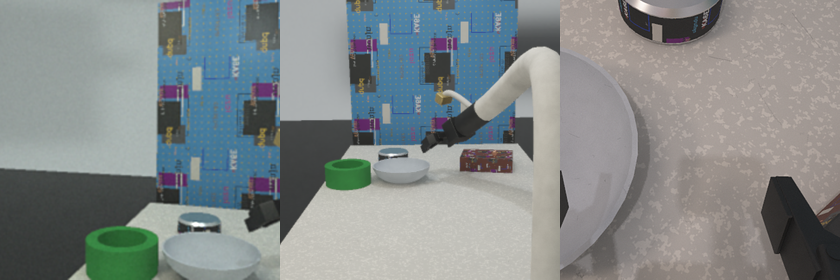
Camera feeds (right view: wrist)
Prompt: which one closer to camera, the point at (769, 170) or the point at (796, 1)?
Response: The point at (769, 170)

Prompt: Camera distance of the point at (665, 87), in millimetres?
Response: ~221 mm

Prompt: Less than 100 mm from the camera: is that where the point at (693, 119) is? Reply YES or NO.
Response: NO

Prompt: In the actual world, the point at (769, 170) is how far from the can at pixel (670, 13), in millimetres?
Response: ~128 mm

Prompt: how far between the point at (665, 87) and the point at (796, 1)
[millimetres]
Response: ~148 mm

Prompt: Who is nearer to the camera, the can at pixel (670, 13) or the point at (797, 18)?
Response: The can at pixel (670, 13)

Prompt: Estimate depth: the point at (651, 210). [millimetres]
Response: ~184 mm

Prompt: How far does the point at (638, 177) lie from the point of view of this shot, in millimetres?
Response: ~191 mm

